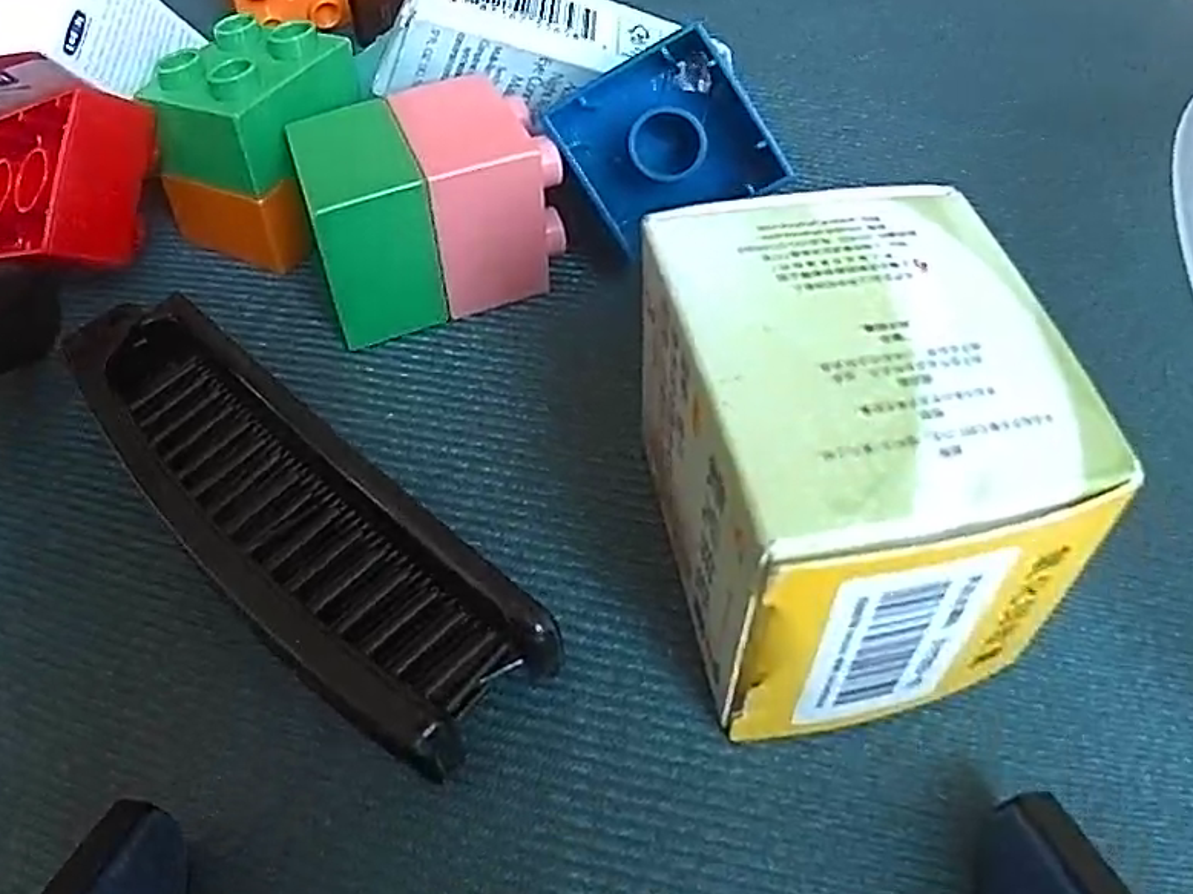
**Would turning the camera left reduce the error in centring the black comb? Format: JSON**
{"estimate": "yes"}

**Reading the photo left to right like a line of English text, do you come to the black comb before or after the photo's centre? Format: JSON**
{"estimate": "before"}

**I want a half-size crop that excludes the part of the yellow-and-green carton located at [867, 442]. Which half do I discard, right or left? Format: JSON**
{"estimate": "right"}

